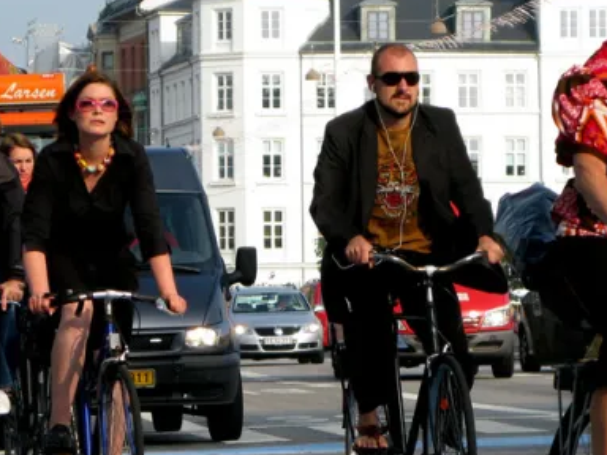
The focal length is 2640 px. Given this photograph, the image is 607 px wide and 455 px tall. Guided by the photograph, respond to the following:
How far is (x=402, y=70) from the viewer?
10.4m

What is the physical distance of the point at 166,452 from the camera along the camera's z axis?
1910 centimetres

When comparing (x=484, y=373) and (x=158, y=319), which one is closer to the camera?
(x=158, y=319)

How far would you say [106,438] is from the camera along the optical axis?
993 centimetres

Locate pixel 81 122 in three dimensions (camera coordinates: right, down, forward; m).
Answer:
(-0.87, -0.41, 10.41)

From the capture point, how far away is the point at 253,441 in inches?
808

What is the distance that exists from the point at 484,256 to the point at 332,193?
2.34 ft

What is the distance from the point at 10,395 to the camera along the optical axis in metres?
12.7

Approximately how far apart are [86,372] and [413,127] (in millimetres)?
1606

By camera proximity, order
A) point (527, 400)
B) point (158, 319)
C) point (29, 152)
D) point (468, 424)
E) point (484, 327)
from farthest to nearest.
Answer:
point (484, 327) → point (527, 400) → point (158, 319) → point (29, 152) → point (468, 424)

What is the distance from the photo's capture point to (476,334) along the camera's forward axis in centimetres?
3673

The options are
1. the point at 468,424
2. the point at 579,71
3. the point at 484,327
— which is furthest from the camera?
the point at 484,327

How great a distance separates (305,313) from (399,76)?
3762 centimetres

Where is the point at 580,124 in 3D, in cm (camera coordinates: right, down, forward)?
(64, -24, 609)

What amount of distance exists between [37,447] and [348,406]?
1.49 meters

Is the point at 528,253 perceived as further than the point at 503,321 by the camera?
No

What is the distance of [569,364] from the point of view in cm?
658

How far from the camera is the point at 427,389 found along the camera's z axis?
9.97m

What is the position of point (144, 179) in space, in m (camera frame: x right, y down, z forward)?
(-0.62, -0.19, 10.40)

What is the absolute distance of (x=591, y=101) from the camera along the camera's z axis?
6112mm

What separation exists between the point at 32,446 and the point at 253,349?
34290 millimetres

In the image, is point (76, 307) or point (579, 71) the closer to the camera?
point (579, 71)

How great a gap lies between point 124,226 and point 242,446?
9.27 metres
